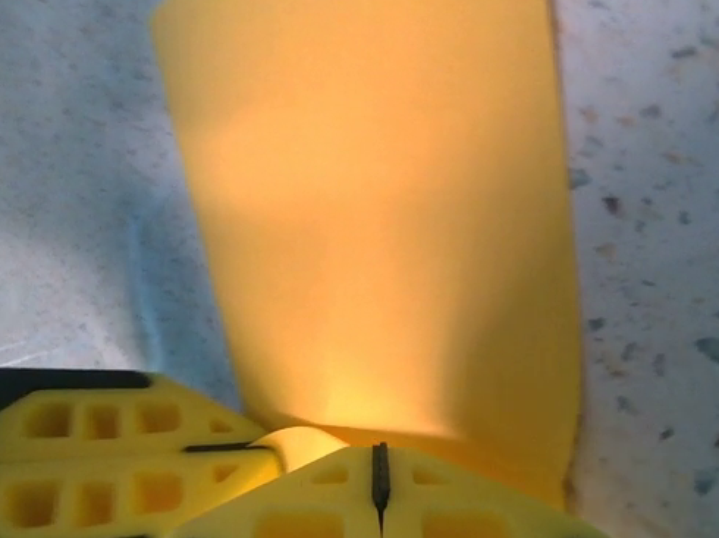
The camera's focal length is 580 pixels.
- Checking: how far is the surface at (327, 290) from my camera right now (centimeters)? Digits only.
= 11.8
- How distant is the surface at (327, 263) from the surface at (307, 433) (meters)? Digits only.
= 0.043
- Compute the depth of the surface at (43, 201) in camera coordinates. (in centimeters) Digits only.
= 24.4
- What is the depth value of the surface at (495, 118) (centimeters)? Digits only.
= 8.1
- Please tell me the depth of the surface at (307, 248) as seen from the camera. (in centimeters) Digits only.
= 12.0
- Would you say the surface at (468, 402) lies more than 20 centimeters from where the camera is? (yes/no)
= no
